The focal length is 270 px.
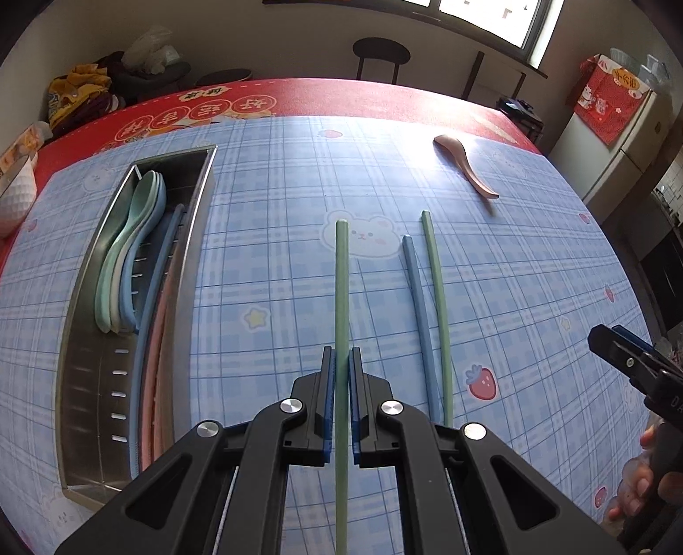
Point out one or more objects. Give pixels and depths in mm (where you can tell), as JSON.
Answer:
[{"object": "blue chopstick", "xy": [417, 300], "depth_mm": 189}, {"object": "pink spoon", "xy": [468, 173], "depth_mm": 293}, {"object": "steel utensil tray", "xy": [85, 388]}, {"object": "tablecloth", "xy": [275, 278], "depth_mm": 188}, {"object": "green chopstick", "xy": [341, 290], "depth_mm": 142}]

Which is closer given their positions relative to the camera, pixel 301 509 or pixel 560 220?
pixel 301 509

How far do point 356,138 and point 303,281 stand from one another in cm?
21.6

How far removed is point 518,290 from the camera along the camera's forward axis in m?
0.212

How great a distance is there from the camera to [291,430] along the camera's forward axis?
6.8 centimetres

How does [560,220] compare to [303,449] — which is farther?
[560,220]

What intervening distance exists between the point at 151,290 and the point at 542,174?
1.903 feet

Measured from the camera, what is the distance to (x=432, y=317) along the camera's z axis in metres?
0.187

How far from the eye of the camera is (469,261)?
0.222 metres

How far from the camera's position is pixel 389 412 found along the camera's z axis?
0.073 meters

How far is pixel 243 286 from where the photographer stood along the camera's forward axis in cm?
18.1

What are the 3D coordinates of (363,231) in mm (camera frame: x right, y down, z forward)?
(18, -38, 221)

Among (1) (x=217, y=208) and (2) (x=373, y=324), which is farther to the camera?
(1) (x=217, y=208)

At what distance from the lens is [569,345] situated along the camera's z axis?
188 millimetres

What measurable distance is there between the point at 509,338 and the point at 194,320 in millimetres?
238

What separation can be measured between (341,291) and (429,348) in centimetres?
7.6

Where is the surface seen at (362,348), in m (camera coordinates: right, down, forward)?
(0.013, 0.046, 0.169)

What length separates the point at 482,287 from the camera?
0.208 meters
